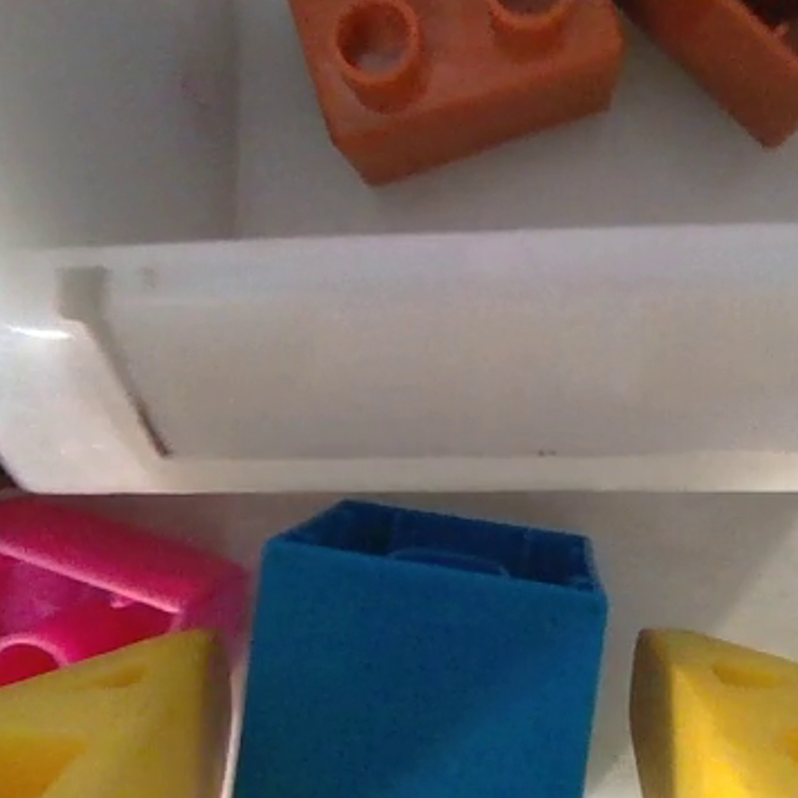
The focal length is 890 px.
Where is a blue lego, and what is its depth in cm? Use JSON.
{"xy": [428, 646], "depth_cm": 7.8}
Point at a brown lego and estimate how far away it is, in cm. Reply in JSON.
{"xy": [457, 25], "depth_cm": 9.0}
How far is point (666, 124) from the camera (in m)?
0.11
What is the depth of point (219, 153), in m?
0.11
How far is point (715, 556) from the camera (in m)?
0.11
